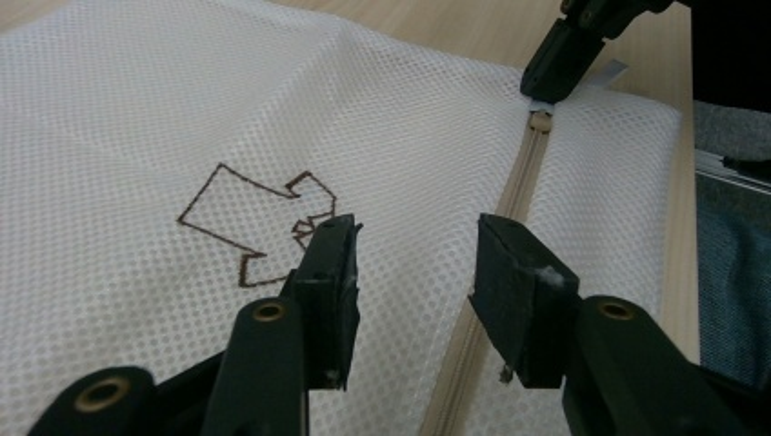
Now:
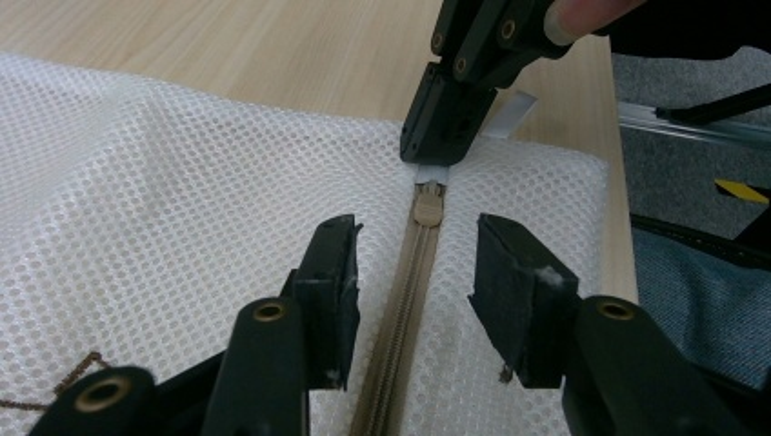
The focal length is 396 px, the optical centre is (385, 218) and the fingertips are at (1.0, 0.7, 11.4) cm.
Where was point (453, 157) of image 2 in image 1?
[562, 91]
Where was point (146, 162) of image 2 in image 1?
[333, 78]
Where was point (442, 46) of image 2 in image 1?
[571, 6]
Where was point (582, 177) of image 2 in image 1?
[660, 117]
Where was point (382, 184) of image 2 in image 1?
[505, 107]
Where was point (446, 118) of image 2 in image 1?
[564, 59]
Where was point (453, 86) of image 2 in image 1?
[577, 33]
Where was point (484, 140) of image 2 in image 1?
[584, 88]
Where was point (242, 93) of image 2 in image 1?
[402, 35]
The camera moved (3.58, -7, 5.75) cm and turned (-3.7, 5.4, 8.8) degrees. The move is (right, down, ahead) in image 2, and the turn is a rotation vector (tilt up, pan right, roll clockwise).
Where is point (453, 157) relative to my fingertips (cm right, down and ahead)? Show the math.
In image 1: (562, 91)
Lens distortion: small
Corrected for the turn = (562, 91) rotated by (3.7, -5.4, -8.8) degrees = (500, 44)
Parallax in y = 44 - 157 = -113 px
Pixels from centre = 44 - 218 = -174 px
Depth = (focal length * move down - pixels from centre * move ahead) / parallax = (396 * (-7) - (-174) * 5.75) / (-113) = (-2772 - (-1000.5)) / (-113) = -1771.5 / (-113) = 15.7 cm
Right of the camera = (x - centre x) * depth / focal length = (453 - 385) * 15.7 / 396 = 2.7 cm
Down from the camera = (y - centre y) * depth / focal length = (157 - 218) * 15.7 / 396 = -2.4 cm
Offset = (right, down, depth) - fingertips = (2.7, -2.4, 15.7) - (1.0, 0.7, 11.4) = (1.7, -3.1, 4.3) cm
Is that point where the fingertips would close? no
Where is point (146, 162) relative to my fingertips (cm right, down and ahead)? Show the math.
In image 1: (333, 78)
Lens distortion: small
Corrected for the turn = (333, 78) rotated by (3.7, -5.4, -8.8) degrees = (269, 59)
Parallax in x = 269 - 146 = 123 px
Pixels from centre = 269 - 385 = -116 px
Depth = (focal length * move right - pixels from centre * move ahead) / parallax = (396 * 3.58 - (-116) * 5.75) / 123 = (1417.68 - (-667)) / 123 = 2084.68 / 123 = 16.9 cm
Right of the camera = (x - centre x) * depth / focal length = (146 - 385) * 16.9 / 396 = -10.2 cm
Down from the camera = (y - centre y) * depth / focal length = (162 - 218) * 16.9 / 396 = -2.4 cm
Offset = (right, down, depth) - fingertips = (-10.2, -2.4, 16.9) - (1.0, 0.7, 11.4) = (-11.2, -3.1, 5.5) cm
Is that point where the fingertips would close? no
